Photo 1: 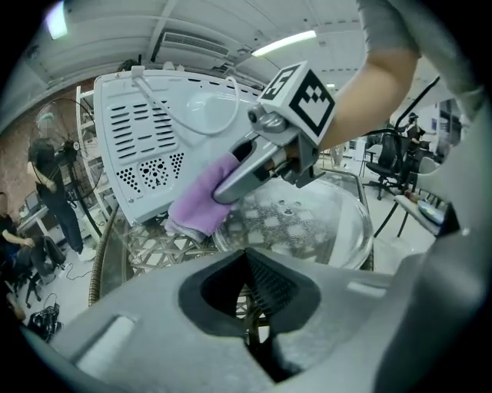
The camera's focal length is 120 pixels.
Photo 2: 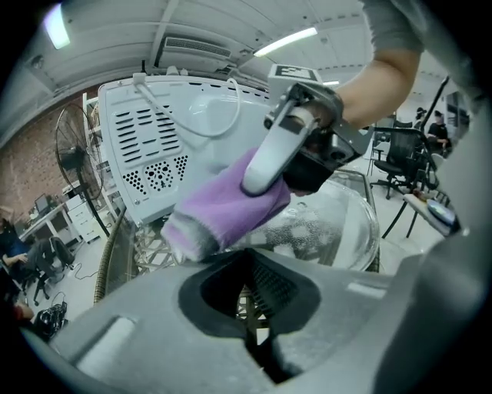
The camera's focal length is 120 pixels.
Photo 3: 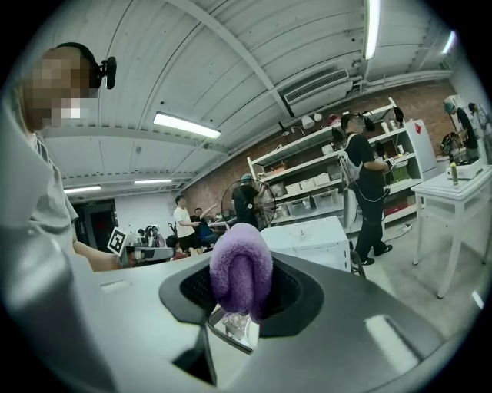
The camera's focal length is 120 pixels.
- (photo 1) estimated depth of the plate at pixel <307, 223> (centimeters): 16.5
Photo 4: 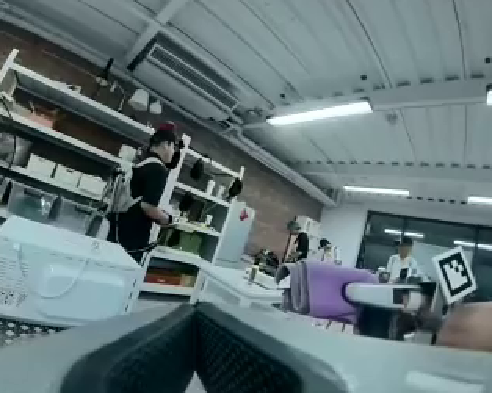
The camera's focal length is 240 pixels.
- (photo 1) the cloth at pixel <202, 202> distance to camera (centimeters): 14.4
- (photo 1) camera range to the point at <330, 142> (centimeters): 13.0
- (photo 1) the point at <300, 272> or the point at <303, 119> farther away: point at <303, 119>
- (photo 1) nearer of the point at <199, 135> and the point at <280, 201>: point at <199, 135>
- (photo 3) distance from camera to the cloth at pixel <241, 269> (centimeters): 7.2
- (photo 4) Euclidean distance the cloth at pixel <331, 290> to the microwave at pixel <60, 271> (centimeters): 63.7
